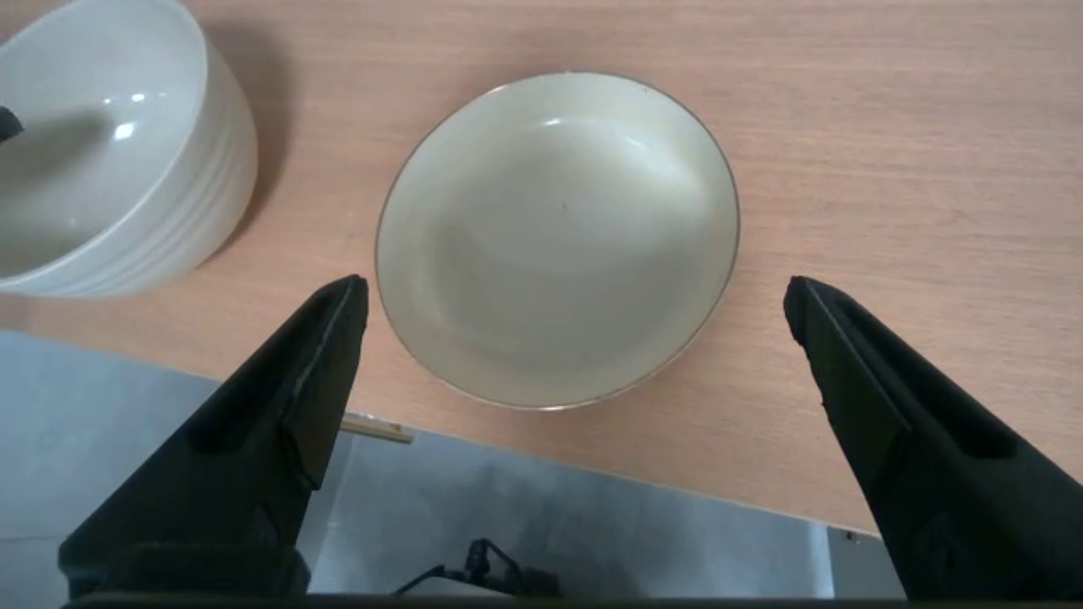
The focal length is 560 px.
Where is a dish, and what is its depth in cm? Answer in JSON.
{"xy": [559, 237], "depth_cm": 22.9}
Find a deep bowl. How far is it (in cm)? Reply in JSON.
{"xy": [102, 153], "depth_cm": 28.6}
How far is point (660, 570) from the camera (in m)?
0.874
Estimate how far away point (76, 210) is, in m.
0.278
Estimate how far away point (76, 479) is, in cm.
60.1
